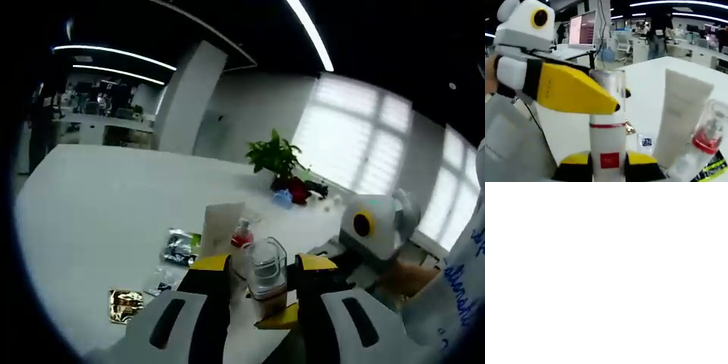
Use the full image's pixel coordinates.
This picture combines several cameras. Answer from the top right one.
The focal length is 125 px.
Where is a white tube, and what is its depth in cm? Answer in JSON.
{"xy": [680, 114], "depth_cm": 12.8}
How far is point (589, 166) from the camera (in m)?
0.08
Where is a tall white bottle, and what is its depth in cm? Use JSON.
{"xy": [608, 159], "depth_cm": 8.8}
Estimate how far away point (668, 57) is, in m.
1.02
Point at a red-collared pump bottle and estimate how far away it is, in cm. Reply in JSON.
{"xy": [701, 144], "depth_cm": 10.4}
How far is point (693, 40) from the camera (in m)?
3.60
